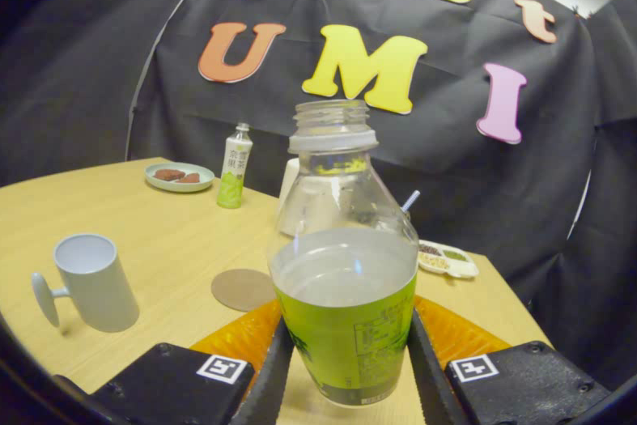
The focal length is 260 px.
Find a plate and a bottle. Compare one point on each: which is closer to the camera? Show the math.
Plate: pixel (180, 187), depth ≈ 56.8 cm
Bottle: pixel (342, 242), depth ≈ 9.5 cm
Comparison: 9.5 < 56.8
Answer: bottle
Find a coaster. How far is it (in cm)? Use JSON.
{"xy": [242, 286], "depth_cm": 30.7}
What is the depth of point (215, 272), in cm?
32.2
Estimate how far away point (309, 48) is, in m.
0.702
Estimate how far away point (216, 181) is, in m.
0.751
